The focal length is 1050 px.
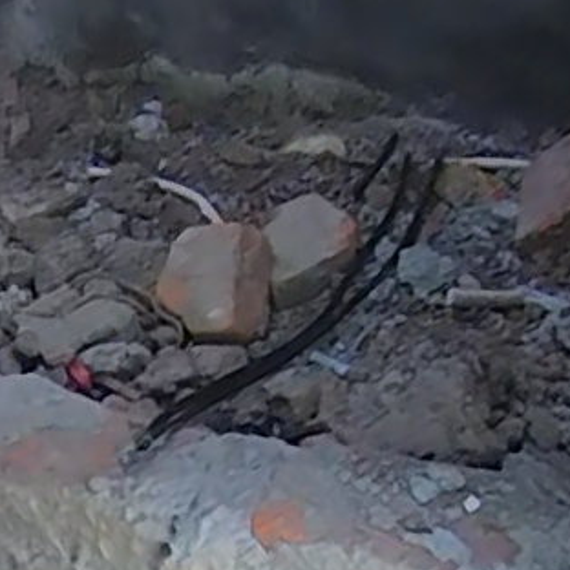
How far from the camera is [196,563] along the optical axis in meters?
0.553

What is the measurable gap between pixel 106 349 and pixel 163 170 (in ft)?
1.022

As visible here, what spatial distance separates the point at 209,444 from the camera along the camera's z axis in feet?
2.010

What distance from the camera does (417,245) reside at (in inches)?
34.72

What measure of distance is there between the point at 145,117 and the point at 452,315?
43.3 cm

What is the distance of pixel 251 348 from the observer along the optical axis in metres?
0.781

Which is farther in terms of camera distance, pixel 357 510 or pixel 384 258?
pixel 384 258

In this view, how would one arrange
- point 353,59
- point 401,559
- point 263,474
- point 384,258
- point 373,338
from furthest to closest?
point 353,59
point 384,258
point 373,338
point 263,474
point 401,559

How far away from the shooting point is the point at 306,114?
105.1cm

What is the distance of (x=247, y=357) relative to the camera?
2.541 feet

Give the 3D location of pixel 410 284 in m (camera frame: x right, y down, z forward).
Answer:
(0.098, -0.001, 0.834)

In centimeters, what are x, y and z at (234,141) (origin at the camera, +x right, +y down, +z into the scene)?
(-5.0, -14.3, 104.1)

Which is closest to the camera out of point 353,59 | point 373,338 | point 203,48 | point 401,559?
point 401,559

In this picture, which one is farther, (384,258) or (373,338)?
(384,258)

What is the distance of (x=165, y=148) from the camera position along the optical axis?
3.421ft

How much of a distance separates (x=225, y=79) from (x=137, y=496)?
0.597 meters

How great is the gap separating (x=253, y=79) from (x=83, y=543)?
0.603 meters

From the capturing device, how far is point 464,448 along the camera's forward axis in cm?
63.0

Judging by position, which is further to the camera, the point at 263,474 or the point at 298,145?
the point at 298,145

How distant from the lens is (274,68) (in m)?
1.069

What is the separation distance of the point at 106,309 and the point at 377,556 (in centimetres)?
33.6

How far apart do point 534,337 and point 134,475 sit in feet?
1.113

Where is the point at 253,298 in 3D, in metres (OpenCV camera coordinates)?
(-0.024, 0.010, 0.795)
